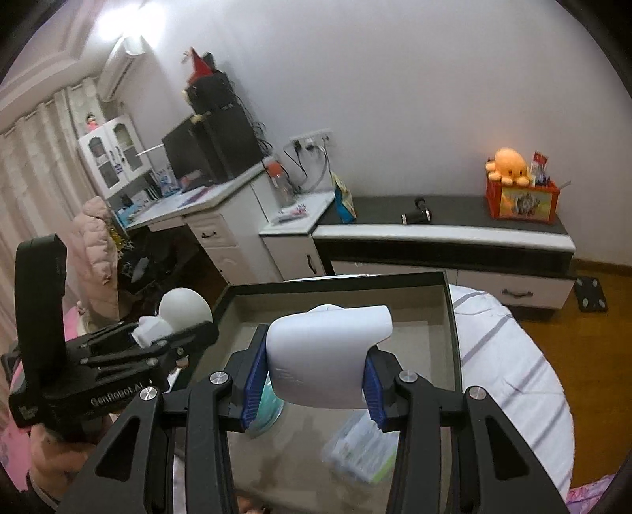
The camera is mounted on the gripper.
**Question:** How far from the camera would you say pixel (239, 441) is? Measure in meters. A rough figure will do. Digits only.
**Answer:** 0.20

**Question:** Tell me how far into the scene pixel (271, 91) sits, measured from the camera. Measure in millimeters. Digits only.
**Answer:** 1004

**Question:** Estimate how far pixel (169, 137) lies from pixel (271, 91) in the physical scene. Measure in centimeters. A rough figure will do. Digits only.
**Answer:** 81

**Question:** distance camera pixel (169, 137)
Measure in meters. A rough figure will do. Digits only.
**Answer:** 1.28

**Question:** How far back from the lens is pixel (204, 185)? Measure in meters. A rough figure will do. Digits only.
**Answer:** 1.31

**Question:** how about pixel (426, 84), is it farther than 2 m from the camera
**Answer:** No.

